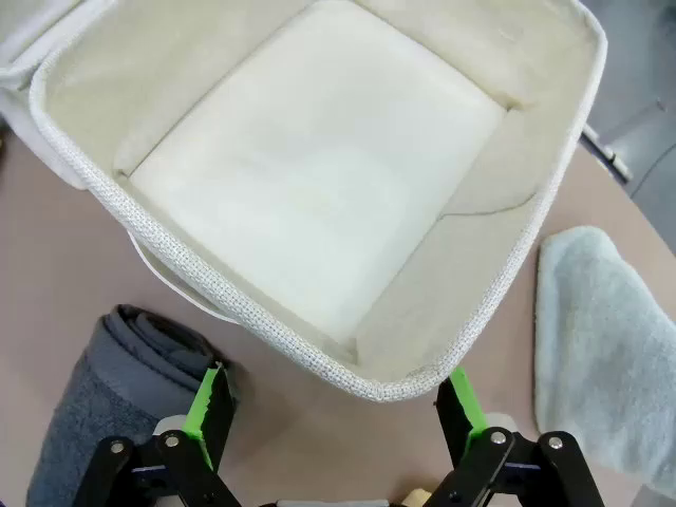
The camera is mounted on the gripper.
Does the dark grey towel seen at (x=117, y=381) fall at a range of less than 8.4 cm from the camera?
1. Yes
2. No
2

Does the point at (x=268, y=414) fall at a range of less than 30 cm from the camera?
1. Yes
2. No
1

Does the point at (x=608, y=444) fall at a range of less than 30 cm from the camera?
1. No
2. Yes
2

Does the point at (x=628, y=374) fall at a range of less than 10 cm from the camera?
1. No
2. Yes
1

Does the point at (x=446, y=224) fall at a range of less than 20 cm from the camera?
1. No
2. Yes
1

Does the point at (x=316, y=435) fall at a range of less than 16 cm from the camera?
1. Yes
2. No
2

